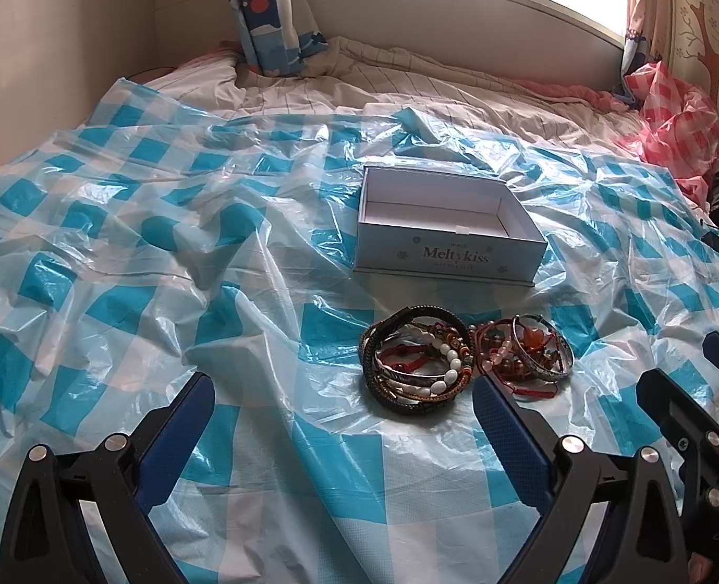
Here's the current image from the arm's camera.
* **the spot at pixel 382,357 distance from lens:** 8.8 in.
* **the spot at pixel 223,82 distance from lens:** 24.8 in.
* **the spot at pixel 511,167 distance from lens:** 18.6 in.
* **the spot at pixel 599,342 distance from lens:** 9.5 in.
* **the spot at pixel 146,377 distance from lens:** 7.8 in.
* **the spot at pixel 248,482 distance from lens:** 5.9 in.
